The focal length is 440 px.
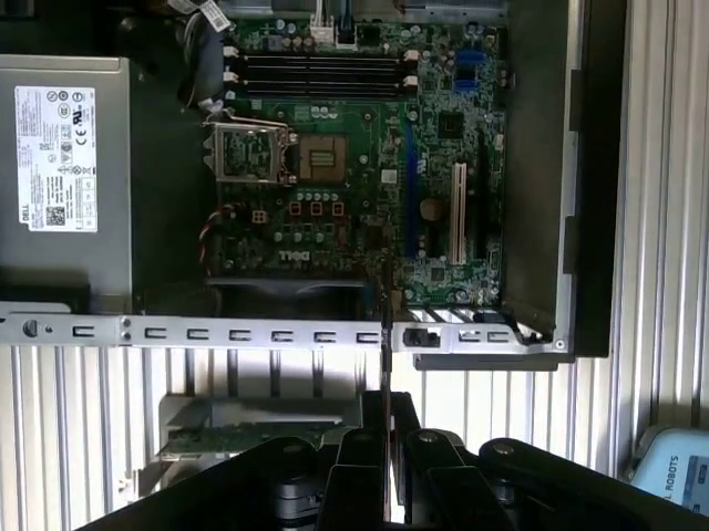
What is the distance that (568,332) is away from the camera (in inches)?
9.21

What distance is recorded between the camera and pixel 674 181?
0.394m

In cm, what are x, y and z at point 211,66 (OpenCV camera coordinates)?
(-12.5, -17.7, 37.8)

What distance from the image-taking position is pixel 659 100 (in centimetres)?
38.9

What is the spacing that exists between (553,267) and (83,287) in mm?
260

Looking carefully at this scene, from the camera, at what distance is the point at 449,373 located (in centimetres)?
40.0

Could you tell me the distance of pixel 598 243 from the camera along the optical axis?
0.229 metres

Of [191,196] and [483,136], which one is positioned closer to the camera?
[191,196]

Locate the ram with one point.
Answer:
(384, 333)

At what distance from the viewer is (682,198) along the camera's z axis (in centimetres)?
39.5

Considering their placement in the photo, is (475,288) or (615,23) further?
(475,288)

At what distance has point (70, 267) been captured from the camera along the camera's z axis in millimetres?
239

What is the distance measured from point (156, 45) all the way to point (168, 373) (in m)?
0.292

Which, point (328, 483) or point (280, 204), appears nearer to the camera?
point (328, 483)

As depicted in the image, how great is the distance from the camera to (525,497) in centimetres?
10.1

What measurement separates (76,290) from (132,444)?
23.3 centimetres

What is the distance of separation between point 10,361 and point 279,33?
14.92 inches

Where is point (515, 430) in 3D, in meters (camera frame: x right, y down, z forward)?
(0.150, 0.150, 0.406)
